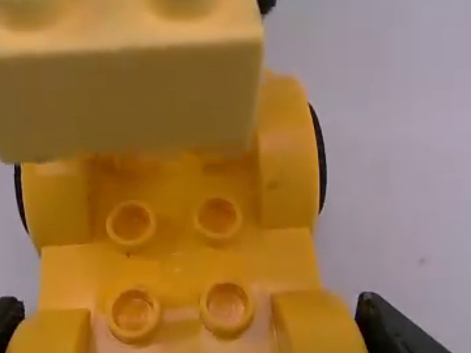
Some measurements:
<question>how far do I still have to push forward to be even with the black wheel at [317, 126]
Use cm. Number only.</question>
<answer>2.4</answer>
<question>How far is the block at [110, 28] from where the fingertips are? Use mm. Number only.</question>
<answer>63</answer>
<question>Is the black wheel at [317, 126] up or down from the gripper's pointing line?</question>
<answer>up</answer>
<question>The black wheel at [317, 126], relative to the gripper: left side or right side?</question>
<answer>right</answer>
